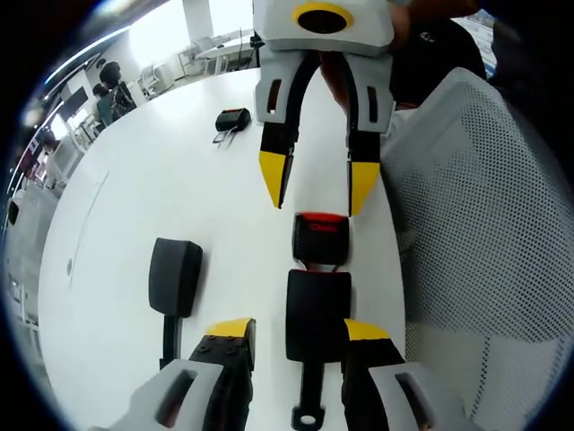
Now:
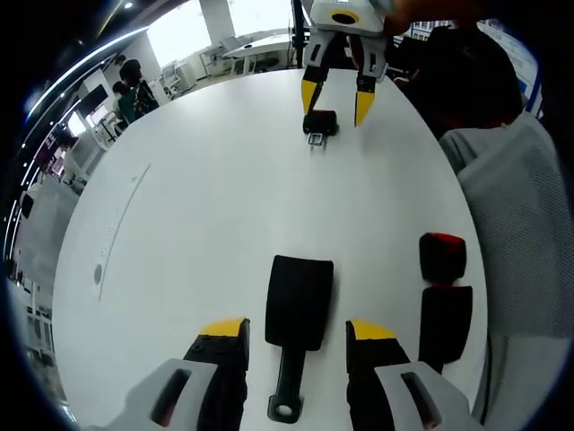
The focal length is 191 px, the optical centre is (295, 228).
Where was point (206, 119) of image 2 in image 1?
[155, 125]
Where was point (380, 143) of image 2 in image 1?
hidden
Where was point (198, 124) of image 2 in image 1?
[148, 130]
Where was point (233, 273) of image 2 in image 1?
[144, 253]
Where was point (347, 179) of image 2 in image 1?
[240, 168]
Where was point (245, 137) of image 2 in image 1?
[175, 140]
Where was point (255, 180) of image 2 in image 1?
[171, 177]
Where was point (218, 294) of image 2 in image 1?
[134, 269]
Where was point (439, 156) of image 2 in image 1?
hidden
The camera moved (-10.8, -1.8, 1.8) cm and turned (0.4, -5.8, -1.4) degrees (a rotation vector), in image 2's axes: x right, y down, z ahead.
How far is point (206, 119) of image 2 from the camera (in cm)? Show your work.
In image 1: (155, 125)
Lens distortion: too large to triangulate
Depth ~ 34.0 cm
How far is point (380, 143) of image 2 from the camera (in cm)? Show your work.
In image 1: hidden, so can't triangulate
Depth ~ 24.5 cm
